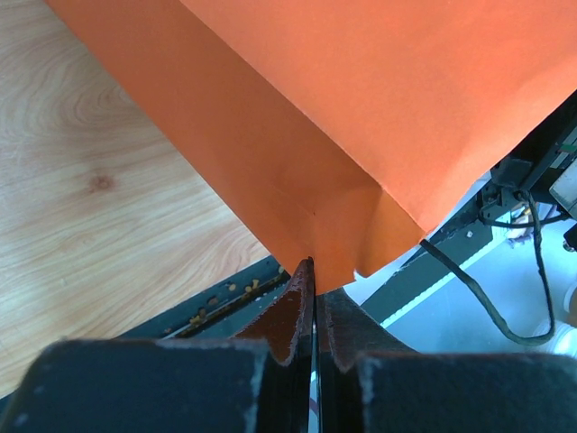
<question>From the camera, how far is pixel column 63, row 328, in cm? Roughly is fine. Number only.</question>
<answer>30</answer>
<question>Where along the depth axis is pixel column 254, row 384, counting from the camera, in cm? Roughly is fine. Number only.</question>
<answer>3</answer>
<question>Estimate depth: pixel column 233, row 304. In cm, please. Roughly is fine. Number only.</question>
<answer>38</answer>
